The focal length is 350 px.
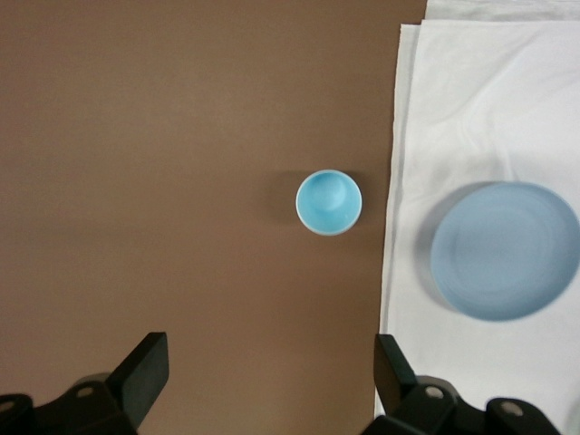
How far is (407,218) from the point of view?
0.488 meters

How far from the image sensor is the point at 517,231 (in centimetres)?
47.7

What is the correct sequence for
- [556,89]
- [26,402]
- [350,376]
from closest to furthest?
[26,402], [556,89], [350,376]

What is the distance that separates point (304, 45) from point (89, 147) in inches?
13.00

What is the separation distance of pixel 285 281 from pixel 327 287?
0.209 ft

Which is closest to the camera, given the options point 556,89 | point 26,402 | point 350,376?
point 26,402

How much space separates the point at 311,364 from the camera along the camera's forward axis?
0.551 m

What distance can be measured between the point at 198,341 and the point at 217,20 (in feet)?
1.521

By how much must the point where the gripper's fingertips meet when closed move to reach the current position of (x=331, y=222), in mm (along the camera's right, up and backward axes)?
(61, 61, -303)

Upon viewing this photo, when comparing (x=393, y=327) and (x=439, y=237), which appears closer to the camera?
(x=439, y=237)

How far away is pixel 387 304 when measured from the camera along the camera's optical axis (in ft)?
1.702

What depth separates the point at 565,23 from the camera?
16.70 inches

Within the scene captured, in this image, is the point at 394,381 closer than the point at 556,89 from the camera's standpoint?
Yes

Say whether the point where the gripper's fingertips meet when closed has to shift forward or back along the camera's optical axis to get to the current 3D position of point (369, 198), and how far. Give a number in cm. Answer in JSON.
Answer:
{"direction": "forward", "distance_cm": 32.4}

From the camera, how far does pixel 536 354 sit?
0.521 m

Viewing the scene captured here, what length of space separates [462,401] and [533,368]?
548 mm

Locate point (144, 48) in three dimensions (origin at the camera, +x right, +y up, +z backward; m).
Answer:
(-0.196, 0.229, -0.461)

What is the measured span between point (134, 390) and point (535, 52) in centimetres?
54.4

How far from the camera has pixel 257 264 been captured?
1.705ft

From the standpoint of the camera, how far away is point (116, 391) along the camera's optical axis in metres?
0.112

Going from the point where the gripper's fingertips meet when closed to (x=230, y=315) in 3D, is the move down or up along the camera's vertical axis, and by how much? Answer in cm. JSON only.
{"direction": "down", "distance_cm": 8.3}

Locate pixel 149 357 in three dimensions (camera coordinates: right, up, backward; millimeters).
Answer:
(-54, -52, -132)

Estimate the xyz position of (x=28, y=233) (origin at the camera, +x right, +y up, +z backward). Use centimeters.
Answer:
(-40.3, -1.8, -53.1)

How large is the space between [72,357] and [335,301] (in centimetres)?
44.4

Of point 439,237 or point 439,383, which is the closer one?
point 439,383

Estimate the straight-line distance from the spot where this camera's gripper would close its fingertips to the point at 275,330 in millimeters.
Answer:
392

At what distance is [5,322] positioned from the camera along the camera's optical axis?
1.862ft
